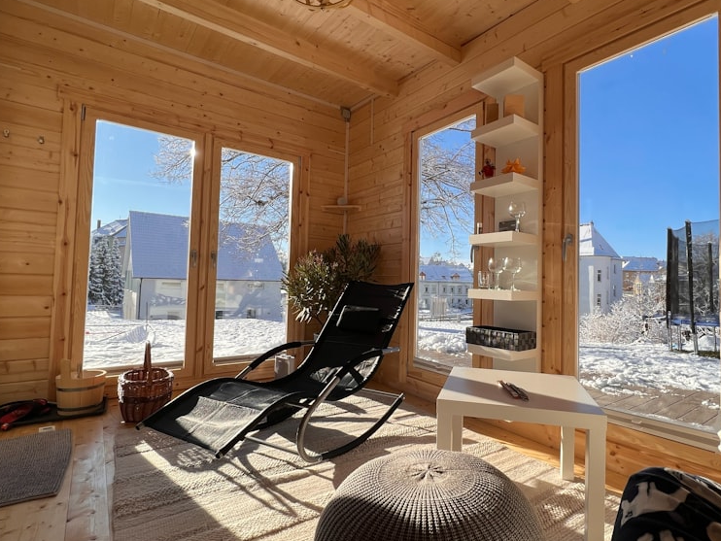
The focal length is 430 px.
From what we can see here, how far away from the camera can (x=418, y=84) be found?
3.96 meters

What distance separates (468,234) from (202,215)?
236 centimetres

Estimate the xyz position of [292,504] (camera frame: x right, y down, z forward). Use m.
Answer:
(-0.28, 1.01, 1.90)

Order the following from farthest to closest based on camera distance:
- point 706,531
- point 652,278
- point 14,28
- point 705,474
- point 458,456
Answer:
1. point 14,28
2. point 652,278
3. point 705,474
4. point 458,456
5. point 706,531

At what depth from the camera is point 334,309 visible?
3.30m

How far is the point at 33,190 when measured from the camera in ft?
11.3

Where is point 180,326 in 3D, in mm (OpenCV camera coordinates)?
(-1522, 486, 3915)

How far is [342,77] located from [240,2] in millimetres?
982

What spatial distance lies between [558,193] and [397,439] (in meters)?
1.84

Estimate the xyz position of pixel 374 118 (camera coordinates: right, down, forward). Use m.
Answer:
(0.17, -1.58, 4.46)

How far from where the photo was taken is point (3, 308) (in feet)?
10.9

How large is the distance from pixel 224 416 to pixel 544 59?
292cm

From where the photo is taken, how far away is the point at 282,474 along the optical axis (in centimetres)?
219

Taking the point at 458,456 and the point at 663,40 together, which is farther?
the point at 663,40

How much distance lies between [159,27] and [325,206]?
1.99 metres

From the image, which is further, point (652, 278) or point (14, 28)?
point (14, 28)

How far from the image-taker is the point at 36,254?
3.43 m

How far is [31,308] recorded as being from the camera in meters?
3.41

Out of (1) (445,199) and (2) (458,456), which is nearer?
(2) (458,456)

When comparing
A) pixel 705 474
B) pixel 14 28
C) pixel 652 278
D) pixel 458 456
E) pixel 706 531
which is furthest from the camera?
pixel 14 28

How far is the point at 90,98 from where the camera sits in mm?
3637

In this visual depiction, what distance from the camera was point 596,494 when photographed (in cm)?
148

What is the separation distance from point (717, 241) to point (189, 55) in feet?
13.8
